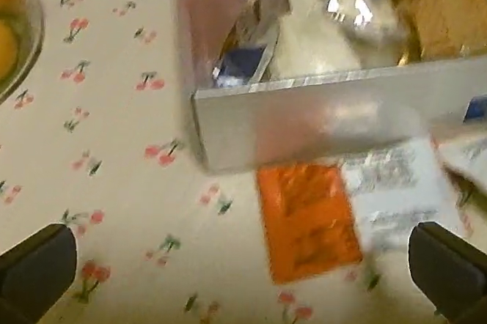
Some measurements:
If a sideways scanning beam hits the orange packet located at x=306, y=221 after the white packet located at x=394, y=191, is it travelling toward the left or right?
left

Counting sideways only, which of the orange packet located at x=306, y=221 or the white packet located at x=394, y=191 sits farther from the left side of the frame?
the white packet

